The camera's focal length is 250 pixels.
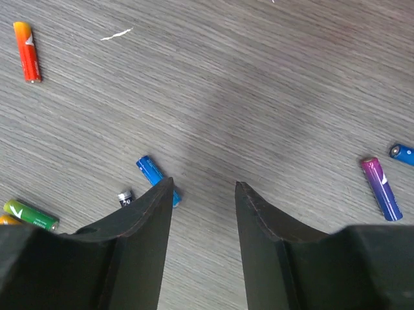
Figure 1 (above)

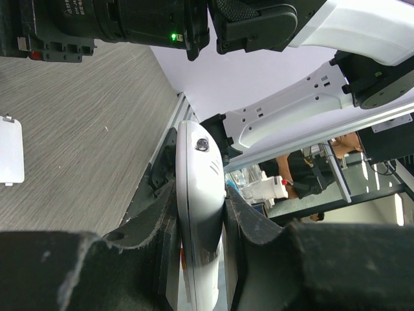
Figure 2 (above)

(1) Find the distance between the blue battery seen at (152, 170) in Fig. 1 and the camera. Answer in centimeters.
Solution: 18.0cm
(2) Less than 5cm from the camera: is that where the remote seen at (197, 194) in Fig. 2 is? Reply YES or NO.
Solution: NO
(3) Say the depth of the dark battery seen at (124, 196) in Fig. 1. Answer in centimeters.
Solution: 18.4cm
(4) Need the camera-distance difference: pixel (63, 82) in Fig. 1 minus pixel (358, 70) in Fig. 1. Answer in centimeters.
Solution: 2.7cm
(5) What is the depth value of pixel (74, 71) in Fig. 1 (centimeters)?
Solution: 18.9cm
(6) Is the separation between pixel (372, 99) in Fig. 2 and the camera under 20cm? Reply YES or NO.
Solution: NO
